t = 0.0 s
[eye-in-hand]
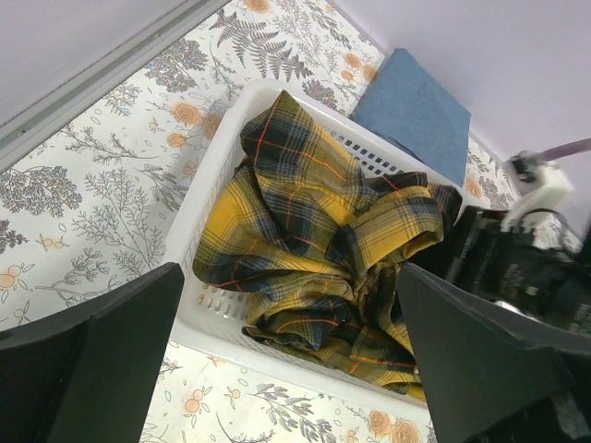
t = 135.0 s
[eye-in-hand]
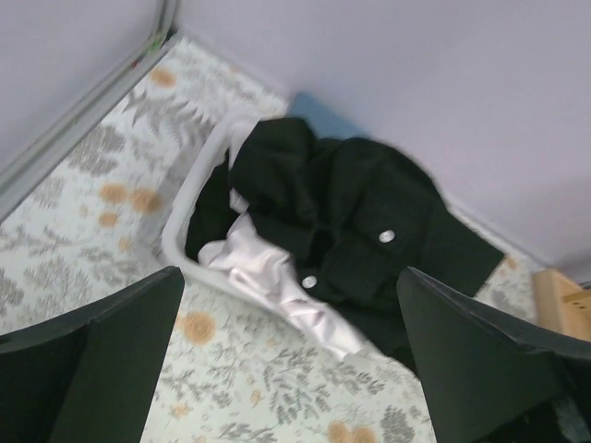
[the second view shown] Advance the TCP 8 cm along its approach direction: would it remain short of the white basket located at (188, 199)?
Yes.
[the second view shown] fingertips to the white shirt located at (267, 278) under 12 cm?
No.
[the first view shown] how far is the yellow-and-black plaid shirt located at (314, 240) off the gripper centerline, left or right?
1.9 cm to the right, approximately.
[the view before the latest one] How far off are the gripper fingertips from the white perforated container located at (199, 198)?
16.6 cm away.
